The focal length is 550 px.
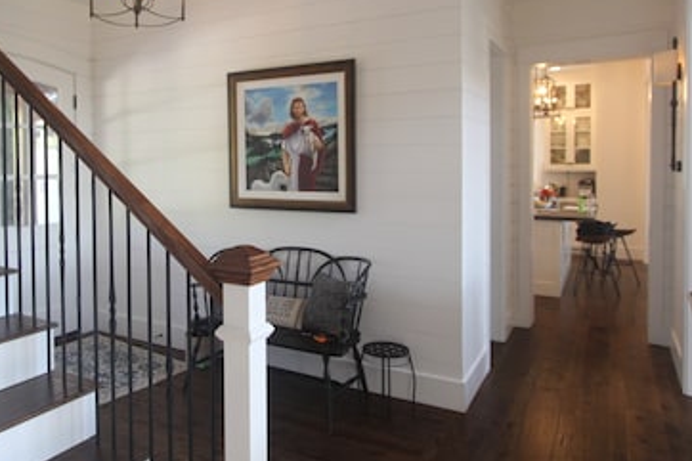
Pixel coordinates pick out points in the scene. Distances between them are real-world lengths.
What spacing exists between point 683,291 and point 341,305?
2383mm

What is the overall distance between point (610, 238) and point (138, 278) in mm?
5523

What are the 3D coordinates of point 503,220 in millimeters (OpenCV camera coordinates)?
(1317, -112, 5133)

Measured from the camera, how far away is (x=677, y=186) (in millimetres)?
4638

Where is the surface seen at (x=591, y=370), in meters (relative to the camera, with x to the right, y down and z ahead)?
(1.72, 0.98, 4.53)

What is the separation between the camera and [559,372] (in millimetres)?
4474

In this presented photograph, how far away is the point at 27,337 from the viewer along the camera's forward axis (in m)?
2.01

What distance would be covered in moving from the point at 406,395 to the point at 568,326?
246 centimetres

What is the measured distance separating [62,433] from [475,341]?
2.82 meters

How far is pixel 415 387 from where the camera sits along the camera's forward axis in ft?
12.5

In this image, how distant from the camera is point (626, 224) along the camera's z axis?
30.1 ft

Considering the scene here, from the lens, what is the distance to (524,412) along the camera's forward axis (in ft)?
12.4

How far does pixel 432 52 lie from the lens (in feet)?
11.4

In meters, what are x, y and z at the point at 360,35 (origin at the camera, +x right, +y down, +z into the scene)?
(0.08, -1.30, 3.63)

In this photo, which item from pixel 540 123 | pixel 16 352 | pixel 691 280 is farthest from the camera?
pixel 540 123

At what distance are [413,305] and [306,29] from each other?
6.55 ft

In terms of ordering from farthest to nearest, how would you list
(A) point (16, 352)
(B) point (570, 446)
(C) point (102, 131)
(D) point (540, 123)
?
(D) point (540, 123)
(C) point (102, 131)
(B) point (570, 446)
(A) point (16, 352)

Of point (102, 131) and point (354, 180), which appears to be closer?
point (354, 180)

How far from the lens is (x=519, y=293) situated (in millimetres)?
5526

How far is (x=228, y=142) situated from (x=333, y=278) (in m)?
1.32

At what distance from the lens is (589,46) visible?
4901 millimetres

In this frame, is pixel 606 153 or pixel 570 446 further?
pixel 606 153
